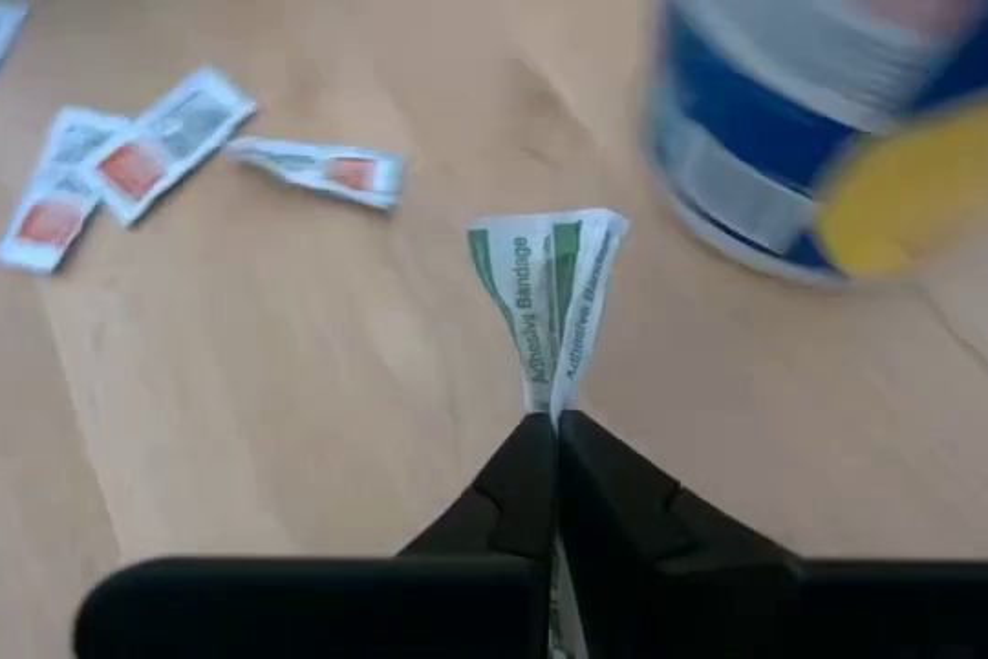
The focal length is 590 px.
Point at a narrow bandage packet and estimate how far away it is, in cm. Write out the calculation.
Position in the image: (150, 154)
Opposite edges: (102, 199), (230, 83)
Apparent size = √((230 − 102)² + (199 − 83)²) = 173 px
Real size ≈ 6.2 cm
Depth = focal length × real size ÷ apparent size = 590 × 6.2 ÷ 173 = 21.1 cm
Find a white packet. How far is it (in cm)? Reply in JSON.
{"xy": [354, 172], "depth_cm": 19.8}
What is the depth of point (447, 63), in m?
0.209
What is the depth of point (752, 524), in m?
0.151
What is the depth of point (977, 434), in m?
0.151
